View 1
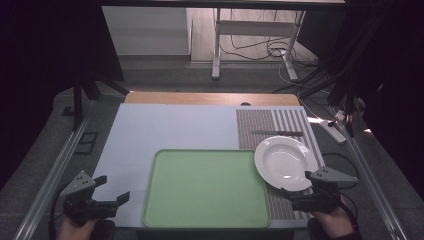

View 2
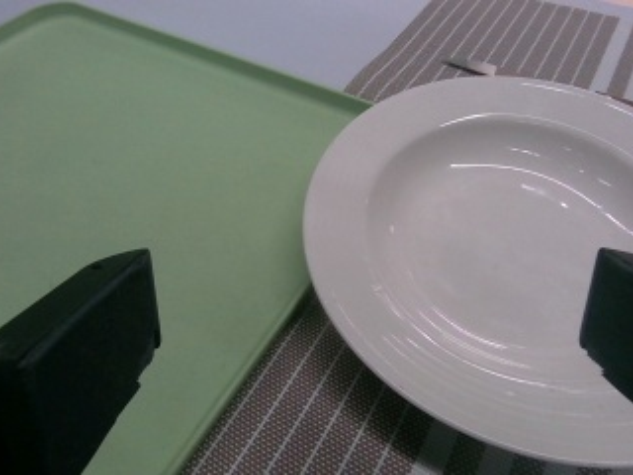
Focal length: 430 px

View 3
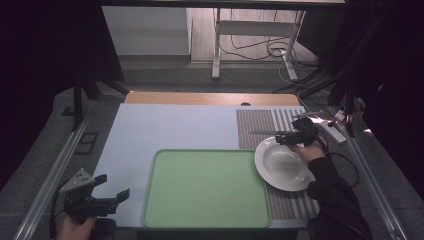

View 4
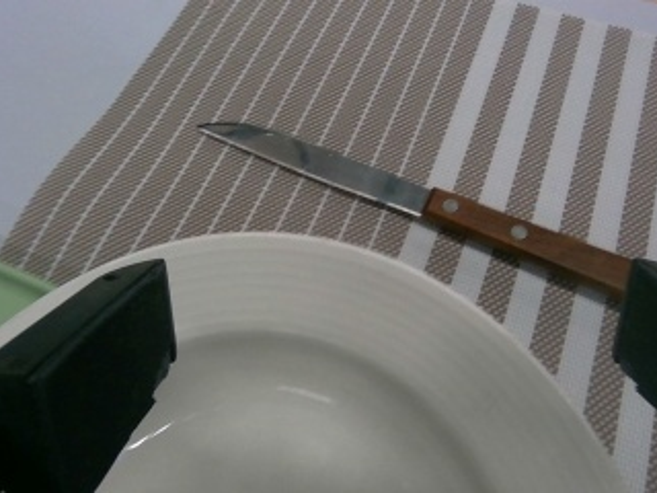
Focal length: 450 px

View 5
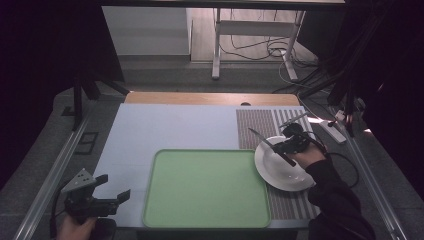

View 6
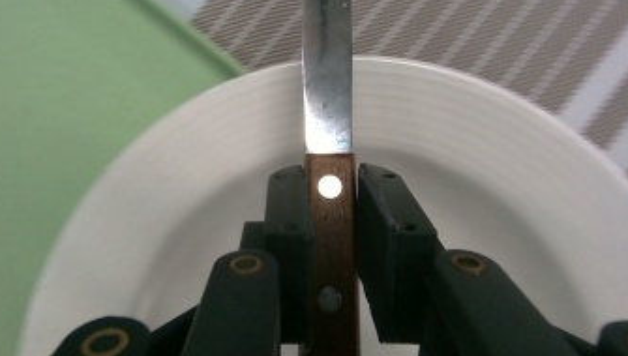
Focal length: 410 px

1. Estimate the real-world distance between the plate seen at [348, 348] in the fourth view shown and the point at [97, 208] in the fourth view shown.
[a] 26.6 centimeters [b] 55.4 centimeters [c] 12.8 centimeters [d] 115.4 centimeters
c
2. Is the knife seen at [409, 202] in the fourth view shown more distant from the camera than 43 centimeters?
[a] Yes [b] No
b
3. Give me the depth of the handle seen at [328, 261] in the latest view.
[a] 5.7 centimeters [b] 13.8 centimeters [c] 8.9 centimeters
c
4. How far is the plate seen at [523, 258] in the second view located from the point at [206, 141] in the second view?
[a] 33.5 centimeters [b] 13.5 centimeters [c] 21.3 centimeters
c
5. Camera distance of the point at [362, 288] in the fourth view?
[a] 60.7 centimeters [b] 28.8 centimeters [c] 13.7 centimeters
c
